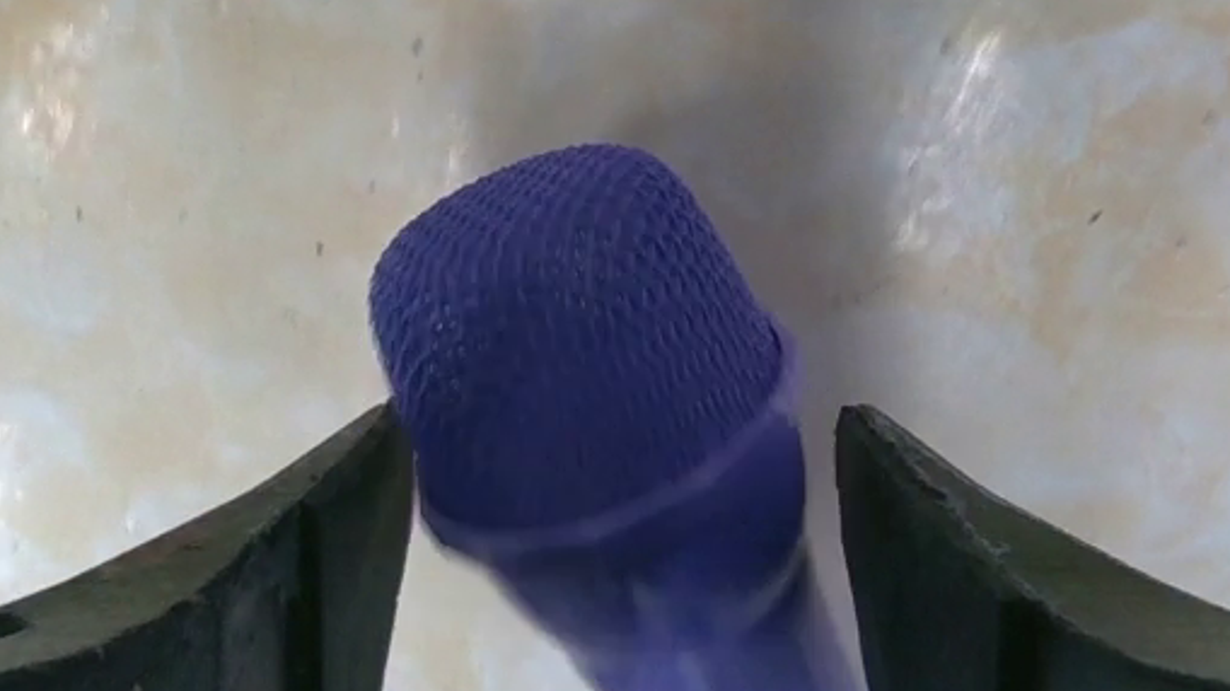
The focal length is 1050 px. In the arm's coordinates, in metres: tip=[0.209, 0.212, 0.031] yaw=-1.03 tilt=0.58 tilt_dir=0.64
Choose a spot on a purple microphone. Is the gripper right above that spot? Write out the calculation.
Purple microphone: at (578, 339)
Spot straight below the gripper: (625, 424)
Gap right in the picture ≈ -0.004 m
Gap up in the picture ≈ 0.019 m
Picture right, in the arm's axes = (cos(yaw), sin(yaw)) = (cos(-1.03), sin(-1.03)) = (0.515, -0.857)
Picture up, in the arm's axes = (-sin(yaw), cos(yaw)) = (0.857, 0.515)
Move = gap right * picture right + gap up * picture up = -0.004 * (0.515, -0.857) + 0.019 * (0.857, 0.515) = (0.014, 0.013) m
Target = tip + move = (0.209, 0.212) + (0.014, 0.013) = (0.223, 0.225) m
Length of the move = sqrt(0.014^2 + 0.013^2) = 0.019 m
Lined up (within 0.02 m)? 0.019 < 0.02, so yes
